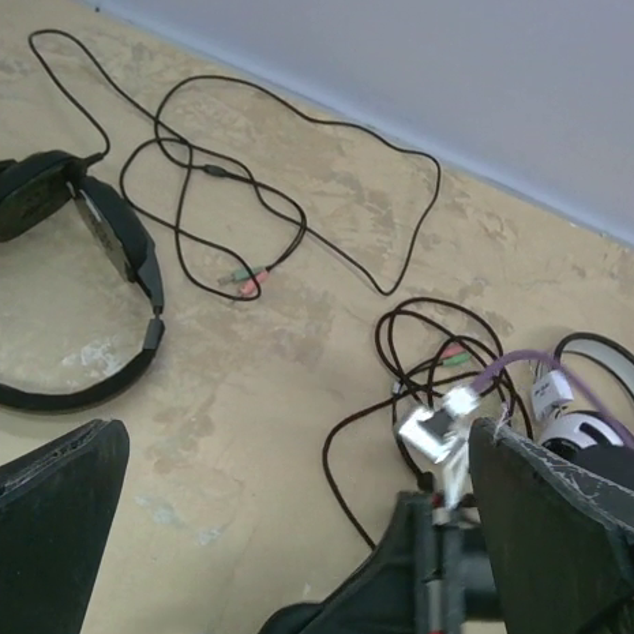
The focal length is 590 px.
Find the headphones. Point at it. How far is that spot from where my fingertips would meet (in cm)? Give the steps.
Where the fingertips would meet: pixel (295, 432), depth ≈ 14.8 cm
Headphones: pixel (26, 190), depth ≈ 41.1 cm
Forward = object depth - fingertip depth = 41.1 - 14.8 = 26.3 cm
Right of the fingertips ≈ -20.4 cm
Down from the fingertips ≈ -12.6 cm
Total distance = √(forward² + right² + down²) = √(26.3² + (-20.4)² + (-12.6)²) = 35.6 cm
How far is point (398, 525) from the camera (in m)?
0.352
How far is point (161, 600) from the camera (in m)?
0.409
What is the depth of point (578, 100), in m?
0.613
